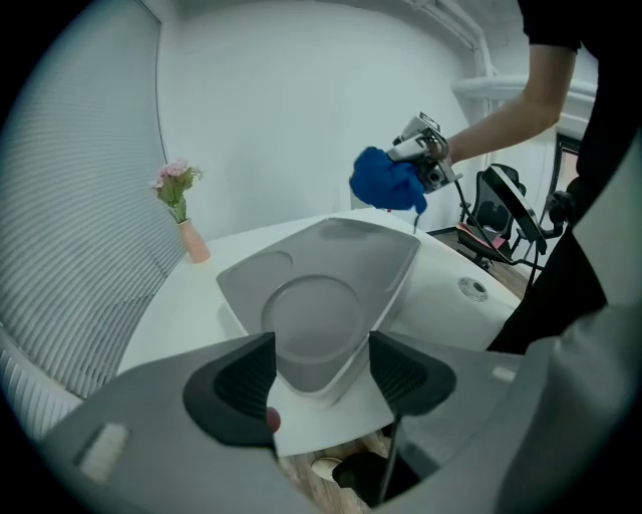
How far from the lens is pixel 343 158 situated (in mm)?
1015

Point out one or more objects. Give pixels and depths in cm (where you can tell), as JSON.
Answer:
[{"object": "round grommet", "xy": [471, 289]}, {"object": "cloth", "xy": [386, 181], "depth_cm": 19.1}, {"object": "box", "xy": [322, 291], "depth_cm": 15.3}]

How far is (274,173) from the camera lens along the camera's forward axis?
93.4cm

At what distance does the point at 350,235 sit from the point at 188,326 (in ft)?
1.096

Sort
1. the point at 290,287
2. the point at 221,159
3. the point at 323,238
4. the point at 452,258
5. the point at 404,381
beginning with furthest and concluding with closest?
the point at 221,159 > the point at 452,258 > the point at 323,238 > the point at 290,287 > the point at 404,381

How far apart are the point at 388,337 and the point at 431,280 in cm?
26.1

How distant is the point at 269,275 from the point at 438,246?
16.79 inches

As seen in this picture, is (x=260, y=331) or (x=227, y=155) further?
(x=227, y=155)

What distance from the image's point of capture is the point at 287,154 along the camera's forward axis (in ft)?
2.948

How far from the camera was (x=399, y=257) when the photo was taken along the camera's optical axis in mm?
182

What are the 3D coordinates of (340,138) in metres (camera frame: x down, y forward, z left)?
(-0.875, 0.934, -0.140)

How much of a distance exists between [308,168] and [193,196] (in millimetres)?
833

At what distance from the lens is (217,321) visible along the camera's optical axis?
222 millimetres

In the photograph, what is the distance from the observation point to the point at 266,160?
87.8 centimetres

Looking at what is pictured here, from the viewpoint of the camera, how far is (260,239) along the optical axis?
46.5 centimetres

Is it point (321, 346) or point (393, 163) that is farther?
point (393, 163)

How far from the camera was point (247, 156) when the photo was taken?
32.53 inches

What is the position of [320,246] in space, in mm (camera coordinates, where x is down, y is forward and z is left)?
(-16, 224, 1)
